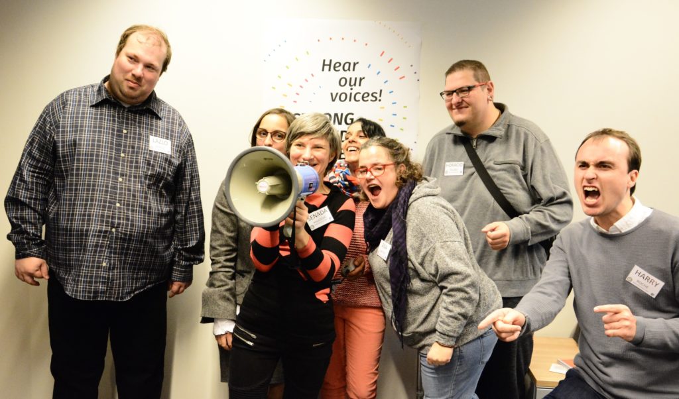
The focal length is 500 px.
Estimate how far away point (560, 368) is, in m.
2.51
